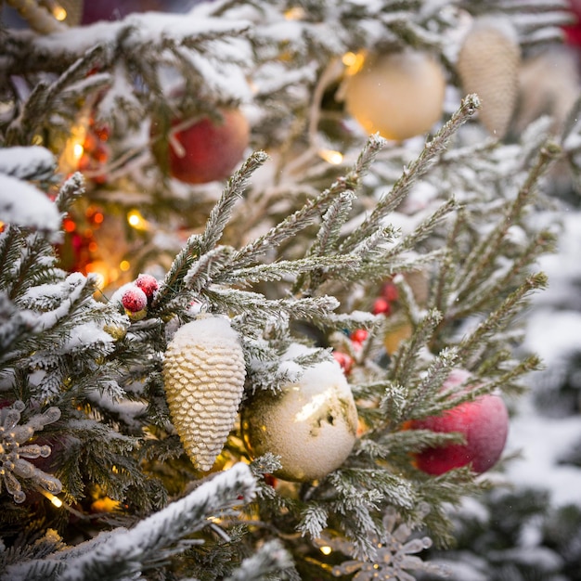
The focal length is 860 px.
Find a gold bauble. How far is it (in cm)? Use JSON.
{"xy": [303, 423], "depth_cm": 67.5}
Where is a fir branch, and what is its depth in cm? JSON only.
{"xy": [414, 173], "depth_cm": 65.6}
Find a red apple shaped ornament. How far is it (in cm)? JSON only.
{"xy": [474, 432], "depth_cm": 80.0}
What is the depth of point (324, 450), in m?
0.676
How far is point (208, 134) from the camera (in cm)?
108.3
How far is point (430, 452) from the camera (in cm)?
81.6
